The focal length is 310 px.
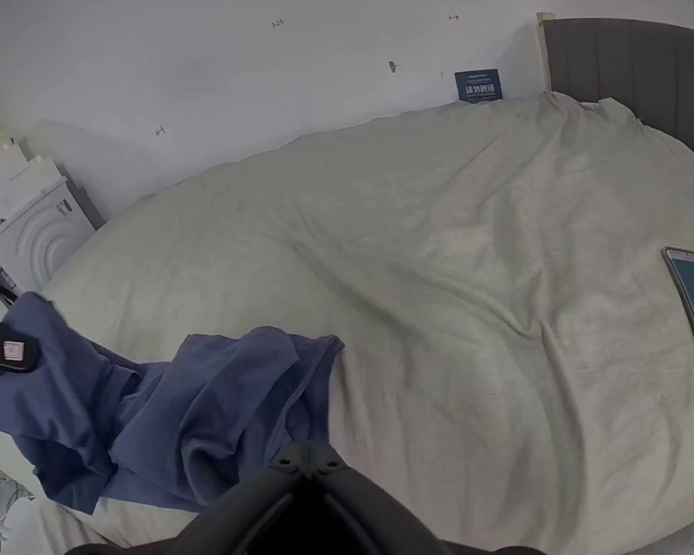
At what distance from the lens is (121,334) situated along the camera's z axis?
0.377 metres

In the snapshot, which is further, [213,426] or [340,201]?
[340,201]

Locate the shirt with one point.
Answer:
(196, 400)

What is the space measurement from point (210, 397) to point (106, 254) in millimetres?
857

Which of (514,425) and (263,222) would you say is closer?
(514,425)

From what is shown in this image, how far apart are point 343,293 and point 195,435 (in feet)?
0.665

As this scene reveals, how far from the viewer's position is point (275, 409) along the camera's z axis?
185 mm

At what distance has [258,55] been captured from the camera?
93.4 cm

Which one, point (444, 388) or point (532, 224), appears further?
point (532, 224)

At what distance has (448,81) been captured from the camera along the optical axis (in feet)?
3.209

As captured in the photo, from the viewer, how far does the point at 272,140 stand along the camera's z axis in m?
1.142

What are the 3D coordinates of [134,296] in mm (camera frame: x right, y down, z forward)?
(-369, 26, 456)

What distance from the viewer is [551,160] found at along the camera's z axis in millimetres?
429

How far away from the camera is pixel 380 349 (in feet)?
0.847

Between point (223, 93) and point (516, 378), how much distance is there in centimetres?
128.7

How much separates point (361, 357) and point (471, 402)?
9.9 cm

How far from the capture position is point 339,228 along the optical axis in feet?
1.387

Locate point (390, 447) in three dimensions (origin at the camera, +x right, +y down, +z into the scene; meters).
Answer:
(0.032, 0.116, 0.191)
